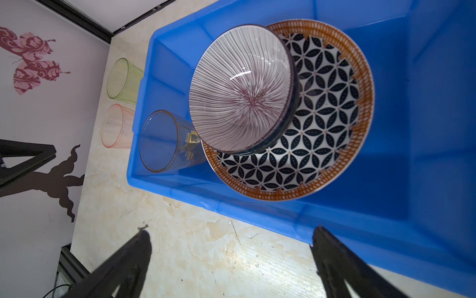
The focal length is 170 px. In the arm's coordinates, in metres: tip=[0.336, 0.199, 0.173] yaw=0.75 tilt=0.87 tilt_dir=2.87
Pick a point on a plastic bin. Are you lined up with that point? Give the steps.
Plastic bin: pixel (232, 206)
Where the gripper would land if lowered vertically: (266, 218)
Offset right in the picture ~ -0.034 m
Offset up in the picture ~ 0.008 m
Picture right, in the arm's axes = (cos(yaw), sin(yaw)) = (cos(0.75), sin(0.75)) = (0.732, 0.682)
Picture up, in the arm's axes = (-sin(yaw), cos(yaw)) = (-0.682, 0.732)
Move = offset right * picture right + offset up * picture up = -0.034 * (0.732, 0.682) + 0.008 * (-0.682, 0.732) = (-0.030, -0.017) m
Target = tip + move = (0.336, 0.199) + (-0.030, -0.017) = (0.306, 0.182) m
Distance to move = sqrt((-0.030)**2 + (-0.017)**2) = 0.034 m
Lined up (within 0.02 m)? 0.034 >= 0.02, so no
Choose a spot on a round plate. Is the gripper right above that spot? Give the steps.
Round plate: pixel (321, 144)
Where the gripper would land if lowered vertically: (266, 218)
Offset right in the picture ~ 0.049 m
Offset up in the picture ~ 0.068 m
Picture right, in the arm's axes = (cos(yaw), sin(yaw)) = (cos(0.75), sin(0.75)) = (0.732, 0.682)
Picture up, in the arm's axes = (-sin(yaw), cos(yaw)) = (-0.682, 0.732)
Move = offset right * picture right + offset up * picture up = 0.049 * (0.732, 0.682) + 0.068 * (-0.682, 0.732) = (-0.011, 0.083) m
Target = tip + move = (0.336, 0.199) + (-0.011, 0.083) = (0.325, 0.282) m
Distance to move = sqrt((-0.011)**2 + 0.083**2) = 0.084 m
Lined up (within 0.02 m)? 0.084 >= 0.02, so no
